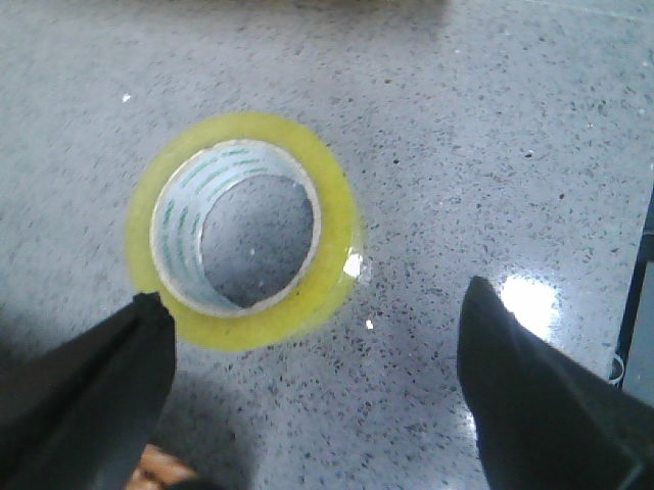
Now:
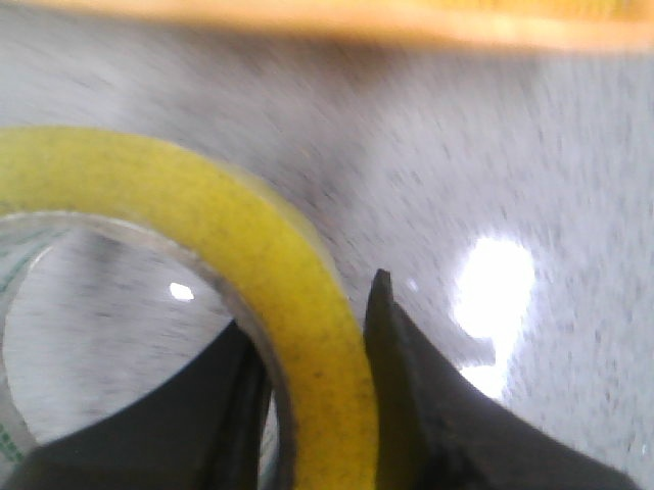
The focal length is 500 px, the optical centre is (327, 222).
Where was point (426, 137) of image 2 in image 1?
[360, 73]
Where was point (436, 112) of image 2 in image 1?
[368, 56]
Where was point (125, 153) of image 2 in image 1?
moved
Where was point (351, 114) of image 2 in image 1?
[307, 60]
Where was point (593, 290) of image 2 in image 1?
[476, 177]
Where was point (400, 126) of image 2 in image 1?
[341, 66]
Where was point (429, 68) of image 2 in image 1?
[364, 26]
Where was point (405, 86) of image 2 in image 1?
[346, 39]
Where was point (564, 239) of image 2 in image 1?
[456, 141]
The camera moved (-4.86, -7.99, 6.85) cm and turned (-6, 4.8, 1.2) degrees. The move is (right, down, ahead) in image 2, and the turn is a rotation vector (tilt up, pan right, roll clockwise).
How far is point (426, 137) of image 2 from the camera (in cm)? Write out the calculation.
Match in image 1: (360, 73)
Lens distortion: small
Without the rotation = (360, 73) rotated by (6, -4.8, -1.2) degrees = (315, 14)
Parallax in y = 14 - 137 = -123 px
Pixels from centre = 14 - 222 = -208 px
Depth = (focal length × move down - pixels from centre × move ahead) / parallax = (500 × (-7.99) - (-208) × 6.85) / (-123) = (-3995 - (-1424.8)) / (-123) = -2570.2 / (-123) = 20.9 cm
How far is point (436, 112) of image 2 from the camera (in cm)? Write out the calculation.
Match in image 1: (368, 56)
Lens distortion: small
Without the rotation = (368, 56) rotated by (6, -4.8, -1.2) degrees = (323, -4)
Parallax in y = -4 - 112 = -116 px
Pixels from centre = -4 - 222 = -226 px
Depth = (focal length × move down - pixels from centre × move ahead) / parallax = (500 × (-7.99) - (-226) × 6.85) / (-116) = (-3995 - (-1548.1)) / (-116) = -2446.9 / (-116) = 21.1 cm
